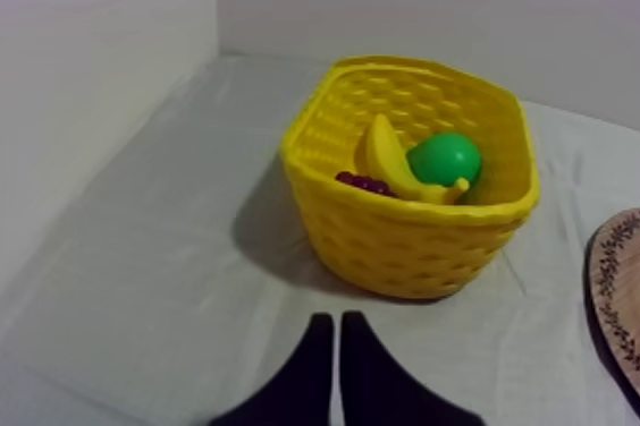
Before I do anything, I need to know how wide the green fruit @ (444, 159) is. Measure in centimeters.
I'd put it at 7.4 centimeters.
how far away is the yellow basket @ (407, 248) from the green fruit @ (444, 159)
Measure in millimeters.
Looks like 148 millimeters.
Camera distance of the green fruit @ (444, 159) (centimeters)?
Looks like 41.2 centimeters.
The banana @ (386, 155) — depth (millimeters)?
Around 429 millimeters.
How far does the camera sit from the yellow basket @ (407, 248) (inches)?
The camera is 11.8 inches from the yellow basket @ (407, 248).
